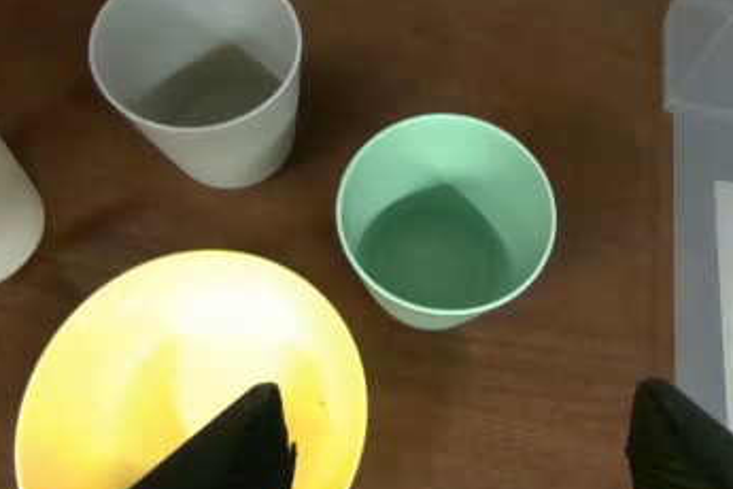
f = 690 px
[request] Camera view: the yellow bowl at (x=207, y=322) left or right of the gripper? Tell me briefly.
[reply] Left, I think.
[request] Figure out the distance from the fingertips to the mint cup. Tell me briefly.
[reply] Around 0.221 meters to the mint cup.
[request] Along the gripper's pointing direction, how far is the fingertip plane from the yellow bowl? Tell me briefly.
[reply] About 0.163 meters, forward only.
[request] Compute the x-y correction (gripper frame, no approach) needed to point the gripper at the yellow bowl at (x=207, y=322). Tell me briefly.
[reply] Move 0.110 meters to the left and 0.112 meters down.
